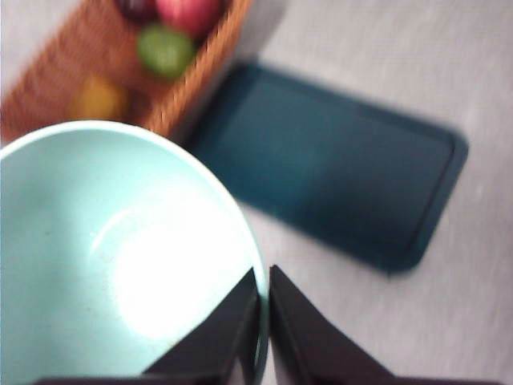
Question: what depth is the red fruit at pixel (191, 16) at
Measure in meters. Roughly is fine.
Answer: 0.38 meters.

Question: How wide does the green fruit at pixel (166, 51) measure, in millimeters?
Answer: 63 millimeters.

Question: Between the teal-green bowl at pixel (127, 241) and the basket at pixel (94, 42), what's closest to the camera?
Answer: The teal-green bowl.

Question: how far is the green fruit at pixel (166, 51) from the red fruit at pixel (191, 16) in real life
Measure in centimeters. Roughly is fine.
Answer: 5 centimeters.

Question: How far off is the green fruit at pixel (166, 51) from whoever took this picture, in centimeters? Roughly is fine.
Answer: 38 centimeters.

